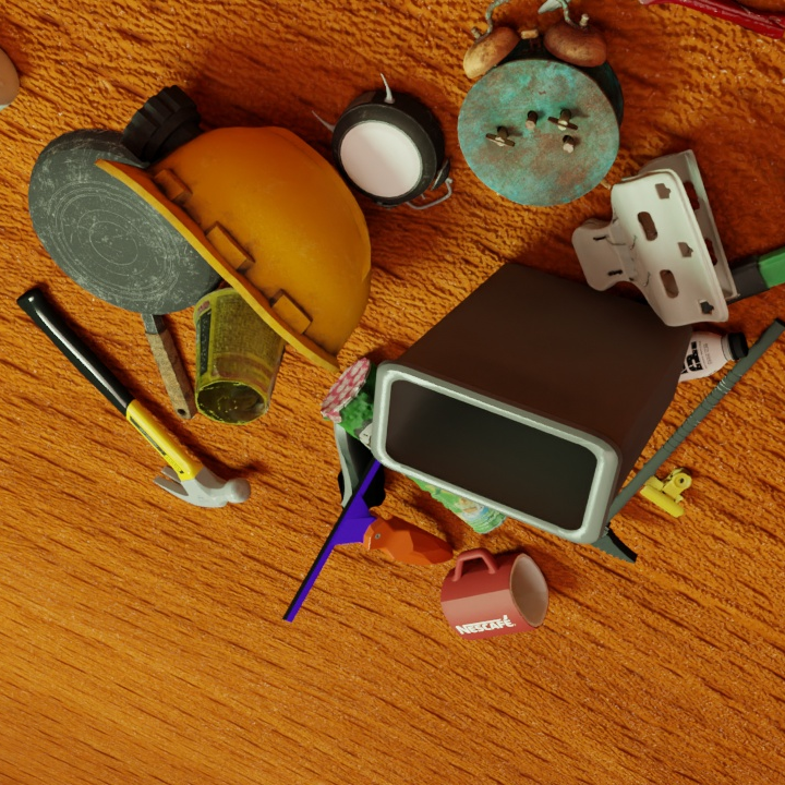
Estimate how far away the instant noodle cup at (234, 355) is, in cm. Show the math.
Edges: (234, 289), (234, 424)
Real span across the line of sight ≈ 13.1 cm
Span in the image = 424 - 289 = 135 px
Focal length ≈ 1000 px
Depth = focal length * real span / span in the image = 1000 * 13.1 / 135 = 97.0 cm
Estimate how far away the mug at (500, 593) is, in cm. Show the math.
Edges: (440, 593), (548, 593)
Real span across the line of sight ≈ 12.5 cm
Span in the image = 548 - 440 = 108 px
Depth = focal length * real span / span in the image = 1000 * 12.5 / 108 = 115.7 cm
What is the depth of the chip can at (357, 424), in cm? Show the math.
Edges: (345, 370), (486, 534)
Real span across the line of sight ≈ 22.2 cm
Span in the image = sqrt((486 - 345)^2 + (534 - 370)^2) = 216 px
Depth = focal length * real span / span in the image = 1000 * 22.2 / 216 = 102.8 cm
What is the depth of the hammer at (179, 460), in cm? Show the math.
Edges: (18, 301), (237, 503)
Real span across the line of sight ≈ 33.7 cm
Span in the image = sqrt((237 - 18)^2 + (503 - 301)^2) = 298 px
Depth = focal length * real span / span in the image = 1000 * 33.7 / 298 = 113.1 cm
